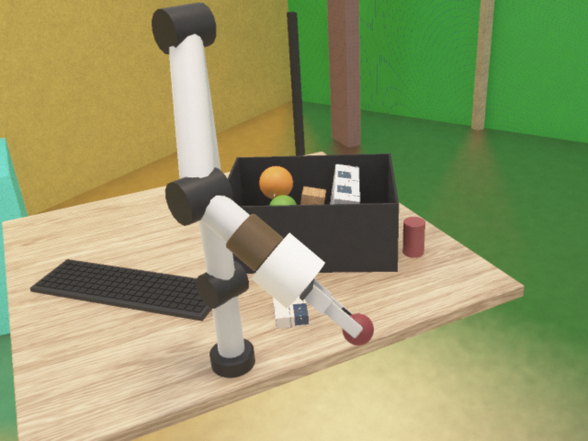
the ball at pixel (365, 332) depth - 0.80 meters
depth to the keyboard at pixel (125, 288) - 1.36 meters
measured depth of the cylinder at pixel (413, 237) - 1.40 meters
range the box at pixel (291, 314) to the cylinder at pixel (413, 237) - 0.37 meters
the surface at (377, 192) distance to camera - 1.61 meters
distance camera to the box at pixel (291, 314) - 1.21 meters
